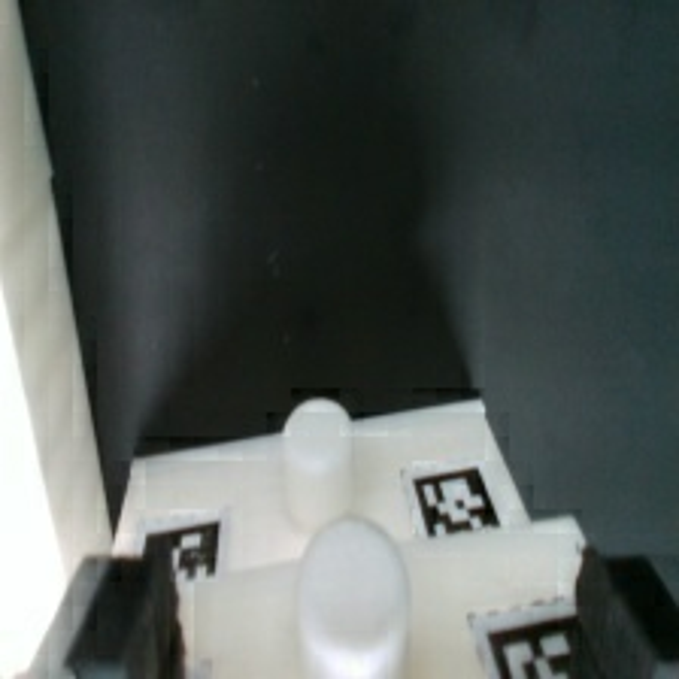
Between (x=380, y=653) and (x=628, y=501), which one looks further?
(x=628, y=501)

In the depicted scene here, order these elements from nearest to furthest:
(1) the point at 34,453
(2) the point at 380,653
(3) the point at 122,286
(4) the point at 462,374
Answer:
(2) the point at 380,653 < (1) the point at 34,453 < (3) the point at 122,286 < (4) the point at 462,374

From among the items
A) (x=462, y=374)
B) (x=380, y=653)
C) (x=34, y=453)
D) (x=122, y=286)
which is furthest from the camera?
(x=462, y=374)

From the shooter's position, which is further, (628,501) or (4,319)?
(628,501)

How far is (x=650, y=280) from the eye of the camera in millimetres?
160

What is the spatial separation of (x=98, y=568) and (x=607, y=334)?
6.13 inches

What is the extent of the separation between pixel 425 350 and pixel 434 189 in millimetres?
30

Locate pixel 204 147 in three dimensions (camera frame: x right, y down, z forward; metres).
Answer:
(-0.038, -0.028, 0.129)

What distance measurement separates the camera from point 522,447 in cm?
16.9

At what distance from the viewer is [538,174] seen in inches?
5.68

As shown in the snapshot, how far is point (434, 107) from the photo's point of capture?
135 mm

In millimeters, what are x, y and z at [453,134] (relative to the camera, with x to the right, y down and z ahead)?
(31, -32, 138)

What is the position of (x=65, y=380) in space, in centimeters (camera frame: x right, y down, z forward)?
(-7.4, 0.7, 12.8)

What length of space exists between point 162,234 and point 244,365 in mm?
32

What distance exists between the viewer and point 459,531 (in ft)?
0.422

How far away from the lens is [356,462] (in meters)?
0.142

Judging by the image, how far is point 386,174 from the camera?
0.452ft

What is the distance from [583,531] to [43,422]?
0.588 ft

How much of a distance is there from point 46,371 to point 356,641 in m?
0.085

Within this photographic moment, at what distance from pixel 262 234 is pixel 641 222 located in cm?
12.0

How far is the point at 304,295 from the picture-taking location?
0.471ft

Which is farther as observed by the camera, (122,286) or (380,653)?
(122,286)

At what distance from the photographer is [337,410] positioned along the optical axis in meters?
0.114
